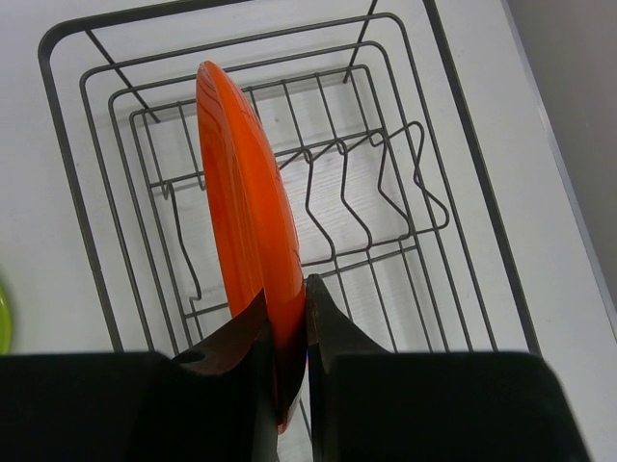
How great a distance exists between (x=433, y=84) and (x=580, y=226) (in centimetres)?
21.5

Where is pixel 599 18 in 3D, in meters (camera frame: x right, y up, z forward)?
(0.270, 0.201, 0.353)

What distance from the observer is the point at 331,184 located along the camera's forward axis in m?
0.348

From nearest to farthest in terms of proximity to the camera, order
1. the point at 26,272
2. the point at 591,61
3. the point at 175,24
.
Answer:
the point at 26,272 < the point at 175,24 < the point at 591,61

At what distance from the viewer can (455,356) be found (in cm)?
3.4

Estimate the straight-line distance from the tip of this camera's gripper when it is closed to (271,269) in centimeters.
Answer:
5.0

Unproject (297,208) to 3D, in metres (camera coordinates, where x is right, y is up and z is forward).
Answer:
(-0.012, 0.023, 0.342)

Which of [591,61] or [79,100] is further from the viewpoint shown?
[591,61]

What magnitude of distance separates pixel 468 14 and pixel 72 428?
0.459 metres

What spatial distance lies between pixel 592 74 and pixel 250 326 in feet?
1.454

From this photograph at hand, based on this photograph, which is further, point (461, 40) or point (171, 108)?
point (461, 40)

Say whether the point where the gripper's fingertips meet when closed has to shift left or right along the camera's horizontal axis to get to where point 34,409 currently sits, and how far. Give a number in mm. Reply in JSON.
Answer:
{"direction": "left", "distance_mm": 18}

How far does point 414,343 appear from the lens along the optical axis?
34.9 centimetres

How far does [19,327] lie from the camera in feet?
0.994

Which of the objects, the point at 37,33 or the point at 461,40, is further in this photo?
the point at 461,40

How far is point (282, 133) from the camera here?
1.132 ft

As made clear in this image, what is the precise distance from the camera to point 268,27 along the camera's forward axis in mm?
350

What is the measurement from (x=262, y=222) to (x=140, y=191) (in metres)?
0.263

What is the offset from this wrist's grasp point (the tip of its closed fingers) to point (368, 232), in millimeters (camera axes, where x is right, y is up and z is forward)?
(58, 20, 199)

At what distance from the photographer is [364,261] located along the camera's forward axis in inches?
13.67

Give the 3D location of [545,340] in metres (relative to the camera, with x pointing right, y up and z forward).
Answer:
(0.230, -0.104, 0.369)

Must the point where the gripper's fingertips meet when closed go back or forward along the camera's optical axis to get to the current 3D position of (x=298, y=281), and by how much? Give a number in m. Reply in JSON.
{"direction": "back", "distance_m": 0.042}

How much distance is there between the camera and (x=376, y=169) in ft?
1.165

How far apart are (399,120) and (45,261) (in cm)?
33.3

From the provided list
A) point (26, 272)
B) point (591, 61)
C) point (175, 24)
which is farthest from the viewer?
point (591, 61)

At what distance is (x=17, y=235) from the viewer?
307 millimetres

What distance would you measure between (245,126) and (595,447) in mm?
465
